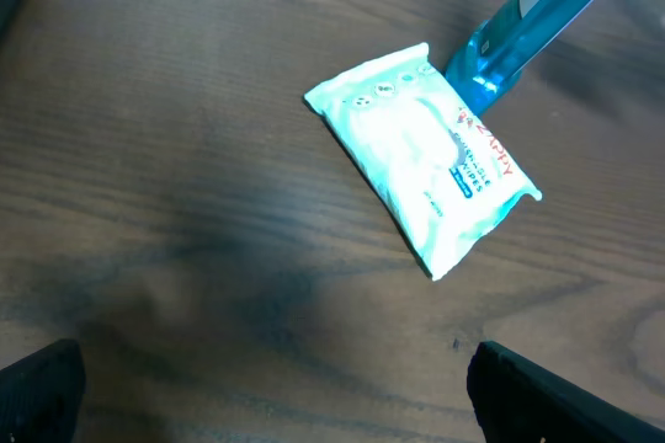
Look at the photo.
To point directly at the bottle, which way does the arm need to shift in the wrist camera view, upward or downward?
Move up in the image.

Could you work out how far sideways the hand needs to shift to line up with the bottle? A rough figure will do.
My estimate is 14 cm to the right.

